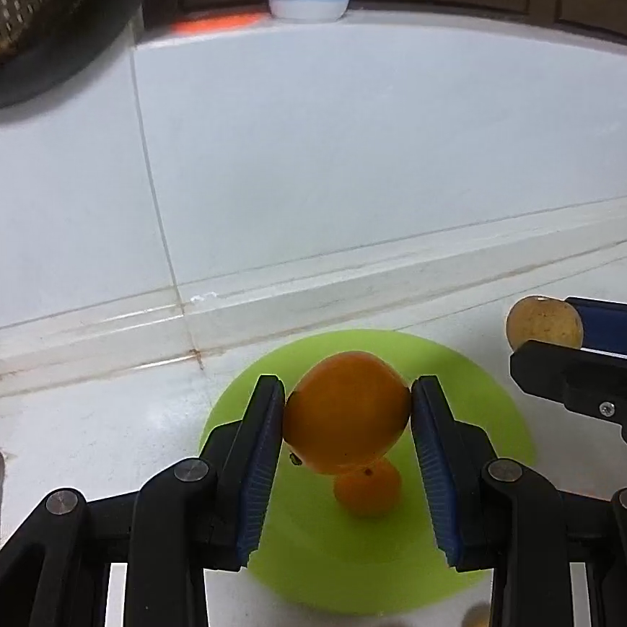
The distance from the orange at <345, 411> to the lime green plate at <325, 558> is 16.7 centimeters.
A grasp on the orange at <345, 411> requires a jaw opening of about 3.4 centimeters.
